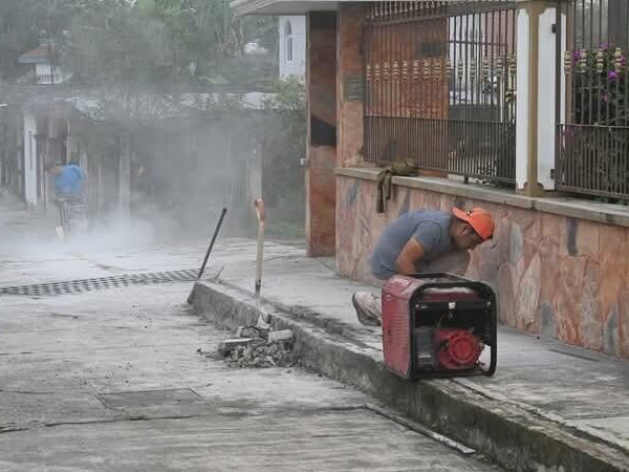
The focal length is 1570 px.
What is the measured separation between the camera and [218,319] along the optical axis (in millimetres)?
15367

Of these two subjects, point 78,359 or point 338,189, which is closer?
point 78,359

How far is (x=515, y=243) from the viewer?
12.2 m

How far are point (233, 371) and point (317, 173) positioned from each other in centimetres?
763

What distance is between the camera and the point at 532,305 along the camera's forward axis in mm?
11922

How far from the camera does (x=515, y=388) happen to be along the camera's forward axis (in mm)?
9328

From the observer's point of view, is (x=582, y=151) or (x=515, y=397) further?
(x=582, y=151)

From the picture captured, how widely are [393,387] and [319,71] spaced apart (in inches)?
369

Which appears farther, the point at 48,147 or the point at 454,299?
the point at 48,147

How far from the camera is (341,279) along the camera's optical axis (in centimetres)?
1672

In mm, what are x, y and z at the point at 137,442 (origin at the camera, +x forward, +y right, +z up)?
(8859, -996, -1161)

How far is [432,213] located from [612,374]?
7.71 ft

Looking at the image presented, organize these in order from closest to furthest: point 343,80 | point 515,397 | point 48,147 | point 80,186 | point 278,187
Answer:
point 515,397, point 343,80, point 80,186, point 278,187, point 48,147

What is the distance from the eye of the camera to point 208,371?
11.9m

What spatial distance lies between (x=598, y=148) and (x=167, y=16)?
28.5m

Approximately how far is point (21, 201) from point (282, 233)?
2562 centimetres

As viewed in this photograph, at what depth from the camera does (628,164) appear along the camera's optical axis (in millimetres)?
10891

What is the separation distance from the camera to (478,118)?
44.6 feet

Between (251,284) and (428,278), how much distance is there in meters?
6.48

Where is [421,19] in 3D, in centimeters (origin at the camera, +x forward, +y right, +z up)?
(1513, 103, 208)

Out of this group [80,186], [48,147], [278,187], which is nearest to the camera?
[80,186]

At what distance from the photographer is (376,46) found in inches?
661

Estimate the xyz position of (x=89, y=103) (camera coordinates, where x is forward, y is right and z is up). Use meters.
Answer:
(37.03, -5.30, 3.12)
